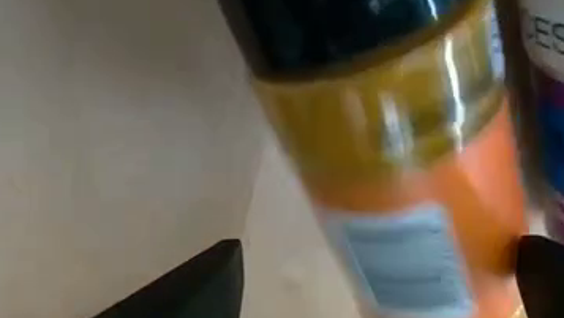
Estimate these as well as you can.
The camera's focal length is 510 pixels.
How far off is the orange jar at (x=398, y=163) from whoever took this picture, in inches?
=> approx. 3.4 inches
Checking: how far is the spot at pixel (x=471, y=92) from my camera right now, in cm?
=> approx. 8.3 centimeters
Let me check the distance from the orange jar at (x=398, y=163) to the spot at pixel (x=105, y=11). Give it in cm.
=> approx. 7.1 centimeters
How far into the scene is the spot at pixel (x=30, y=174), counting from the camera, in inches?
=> approx. 5.2 inches
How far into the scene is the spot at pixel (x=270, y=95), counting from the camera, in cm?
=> approx. 8.9 centimeters
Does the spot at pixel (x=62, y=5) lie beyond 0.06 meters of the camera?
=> yes
